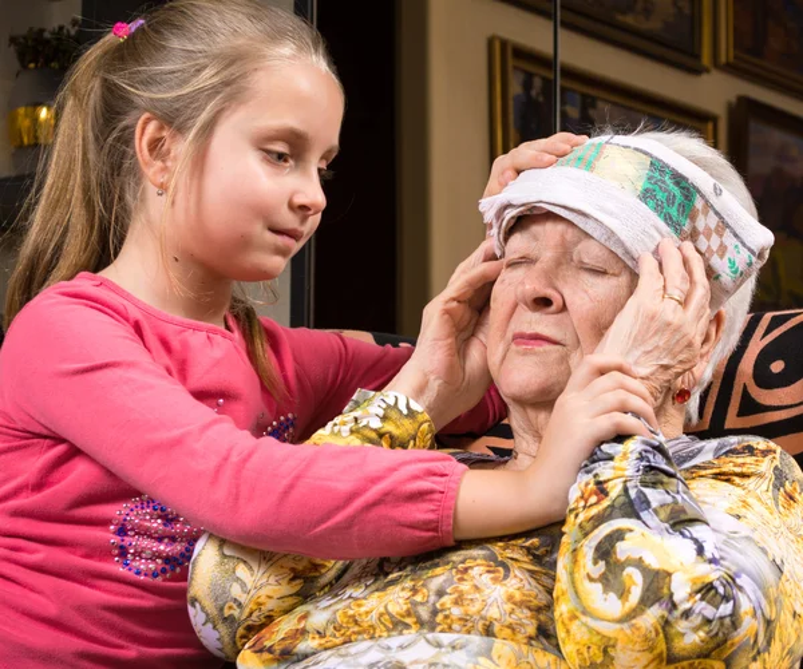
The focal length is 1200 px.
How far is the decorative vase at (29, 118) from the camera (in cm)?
321.7
